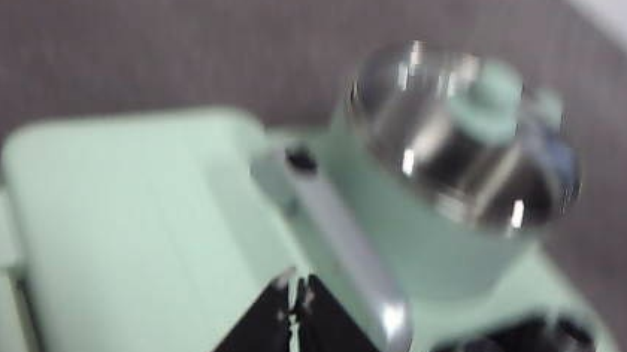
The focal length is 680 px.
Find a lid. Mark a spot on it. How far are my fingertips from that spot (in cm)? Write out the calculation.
Where the fingertips would meet: pixel (300, 298), depth ≈ 12.3 cm
Lid: pixel (454, 124), depth ≈ 43.3 cm
Forward = object depth - fingertip depth = 43.3 - 12.3 = 31.0 cm
Right of the fingertips ≈ 10.1 cm
Down from the fingertips ≈ -3.7 cm
Total distance = √(forward² + right² + down²) = √(31.0² + 10.1² + (-3.7)²) = 32.8 cm
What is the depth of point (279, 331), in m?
0.10
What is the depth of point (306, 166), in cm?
37.9
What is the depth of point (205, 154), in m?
0.41
